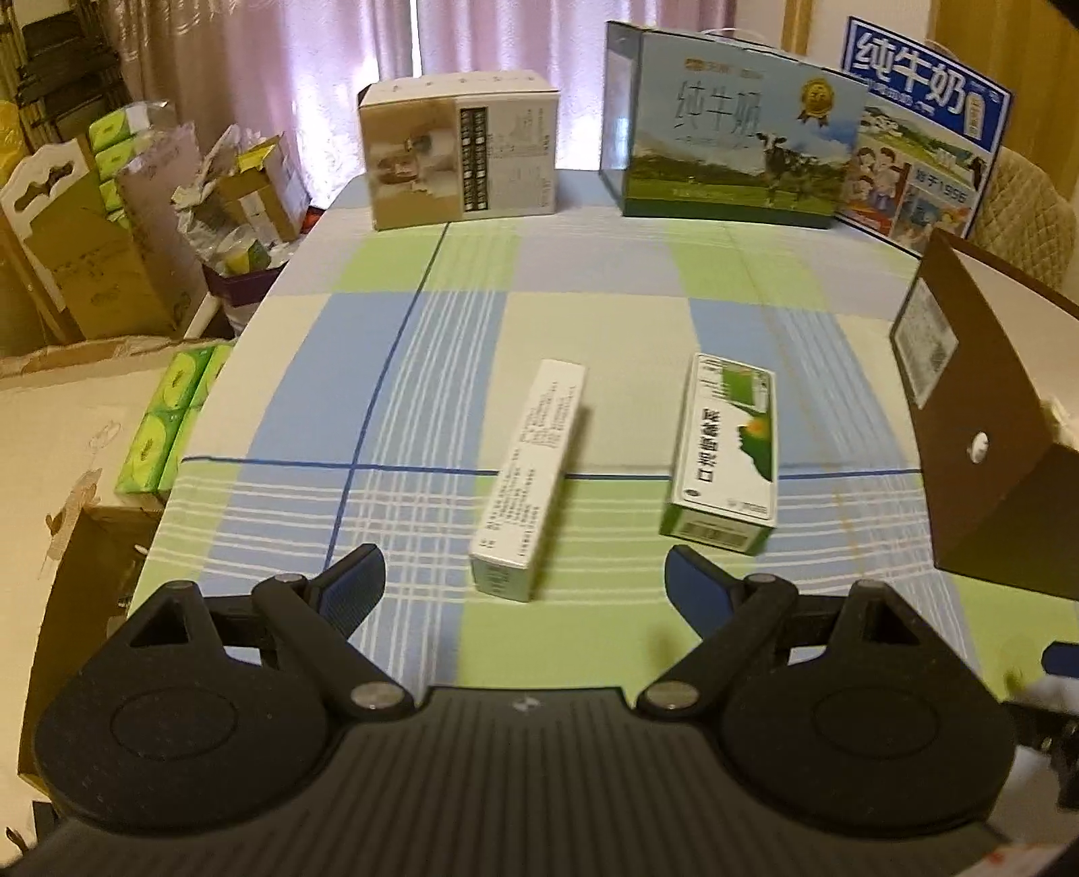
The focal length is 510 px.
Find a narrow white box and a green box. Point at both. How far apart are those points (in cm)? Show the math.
Narrow white box: pixel (507, 537), depth: about 20.9 cm
Green box: pixel (721, 500), depth: about 23.1 cm
Offset in the image plane: about 10.3 cm
Depth offset = 23.1 - 20.9 = 2.2 cm
Straight-line distance = sqrt(offset in the image plane^2 + depth offset^2) = sqrt(10.3^2 + 2.2^2) = 10.5 cm
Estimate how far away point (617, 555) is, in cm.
24.5
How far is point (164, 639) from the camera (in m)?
0.07
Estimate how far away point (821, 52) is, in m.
0.60
